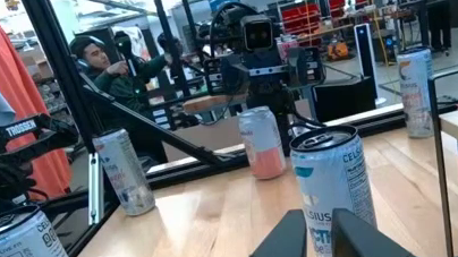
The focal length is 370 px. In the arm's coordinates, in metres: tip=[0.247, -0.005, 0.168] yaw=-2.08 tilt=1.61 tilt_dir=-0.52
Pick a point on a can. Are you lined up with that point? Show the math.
Can: pixel (14, 250)
Where the gripper would land if lowered straight down: below the image
Error right in the image: about -0.230 m
Error up in the image: about 0.144 m
Image right, in the arm's axes = (cos(yaw), sin(yaw)) = (cos(-2.08), sin(-2.08)) = (-0.487, -0.873)
Image up, in the arm's axes = (-sin(yaw), cos(yaw)) = (0.873, -0.487)
Move = error right * image right + error up * image up = -0.230 * (-0.487, -0.873) + 0.144 * (0.873, -0.487) = (0.238, 0.131) m
Target = tip + move = (0.247, -0.005) + (0.238, 0.131) = (0.485, 0.126) m
Distance to move = sqrt(0.238^2 + 0.131^2) = 0.272 m
Lined up (within 0.02 m)? 0.272 >= 0.02, so no
